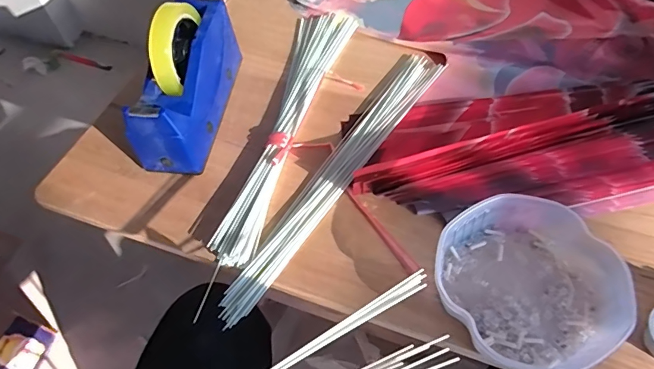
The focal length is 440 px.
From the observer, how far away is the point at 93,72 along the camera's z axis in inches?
54.17

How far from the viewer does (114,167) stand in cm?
51.4

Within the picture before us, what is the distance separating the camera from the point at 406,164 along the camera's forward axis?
0.456 m

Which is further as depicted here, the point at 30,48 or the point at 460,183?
the point at 30,48

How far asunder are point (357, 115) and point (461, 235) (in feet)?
0.656

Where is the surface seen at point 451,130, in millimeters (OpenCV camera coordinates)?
(145, -62, 507)

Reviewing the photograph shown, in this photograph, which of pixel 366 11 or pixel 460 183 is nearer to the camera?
pixel 460 183

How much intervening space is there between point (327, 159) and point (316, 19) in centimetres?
25.5

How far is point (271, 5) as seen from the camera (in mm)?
676

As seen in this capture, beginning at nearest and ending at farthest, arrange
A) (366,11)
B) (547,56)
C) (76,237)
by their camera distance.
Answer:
(547,56) → (366,11) → (76,237)

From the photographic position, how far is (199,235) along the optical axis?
463mm

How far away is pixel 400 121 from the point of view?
0.531 m

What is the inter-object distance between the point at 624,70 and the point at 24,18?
155.5 cm

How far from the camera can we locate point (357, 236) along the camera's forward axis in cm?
45.2

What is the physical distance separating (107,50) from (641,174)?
1.442m

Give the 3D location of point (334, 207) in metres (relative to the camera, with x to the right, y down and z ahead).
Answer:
(0.008, 0.025, 0.471)

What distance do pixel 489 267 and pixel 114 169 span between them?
0.427 meters

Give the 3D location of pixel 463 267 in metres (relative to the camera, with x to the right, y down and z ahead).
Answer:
(0.134, 0.082, 0.426)

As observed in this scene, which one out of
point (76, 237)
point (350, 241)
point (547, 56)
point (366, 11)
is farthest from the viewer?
point (76, 237)

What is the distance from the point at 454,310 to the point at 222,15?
0.423 m

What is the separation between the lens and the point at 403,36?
24.42 inches

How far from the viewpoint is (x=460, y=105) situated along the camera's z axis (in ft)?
1.750
